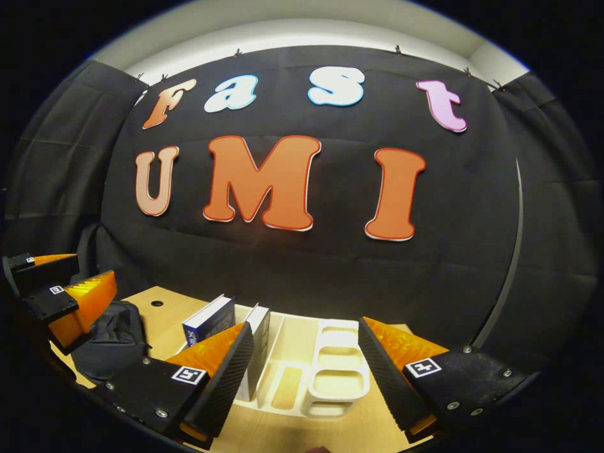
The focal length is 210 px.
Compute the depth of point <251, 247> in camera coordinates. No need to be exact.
around 64 cm
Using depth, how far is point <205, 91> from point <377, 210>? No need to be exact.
around 82 cm
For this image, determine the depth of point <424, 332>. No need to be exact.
around 60 cm
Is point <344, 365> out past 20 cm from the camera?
yes
